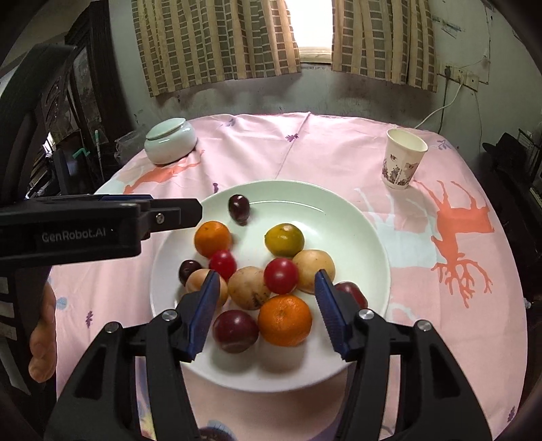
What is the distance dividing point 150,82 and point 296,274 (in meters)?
1.376

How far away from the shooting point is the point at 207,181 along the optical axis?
14.01 inches

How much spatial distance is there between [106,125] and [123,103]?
207 millimetres

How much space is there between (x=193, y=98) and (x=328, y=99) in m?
0.770

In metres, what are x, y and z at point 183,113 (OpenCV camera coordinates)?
(-0.539, -0.690, 1.118)

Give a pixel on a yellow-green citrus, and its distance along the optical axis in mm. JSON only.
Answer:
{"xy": [283, 239], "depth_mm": 211}

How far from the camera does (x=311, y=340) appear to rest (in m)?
0.166

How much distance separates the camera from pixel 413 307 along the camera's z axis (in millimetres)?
166

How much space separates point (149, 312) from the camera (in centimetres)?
20.3

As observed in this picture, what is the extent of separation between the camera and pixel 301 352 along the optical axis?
15.9 centimetres

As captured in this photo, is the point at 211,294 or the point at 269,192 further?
the point at 269,192

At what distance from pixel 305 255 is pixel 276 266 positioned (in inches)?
1.40

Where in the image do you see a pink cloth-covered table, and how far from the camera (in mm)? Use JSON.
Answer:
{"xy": [305, 149], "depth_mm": 398}

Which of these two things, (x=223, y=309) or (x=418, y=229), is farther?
(x=418, y=229)

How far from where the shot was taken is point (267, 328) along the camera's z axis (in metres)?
0.150

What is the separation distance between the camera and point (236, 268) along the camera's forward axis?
0.216 metres

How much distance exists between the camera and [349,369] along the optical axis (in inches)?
5.59

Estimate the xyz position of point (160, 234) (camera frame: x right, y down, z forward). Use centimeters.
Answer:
(-16.3, 2.0, 28.6)

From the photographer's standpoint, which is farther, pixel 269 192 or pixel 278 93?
pixel 278 93
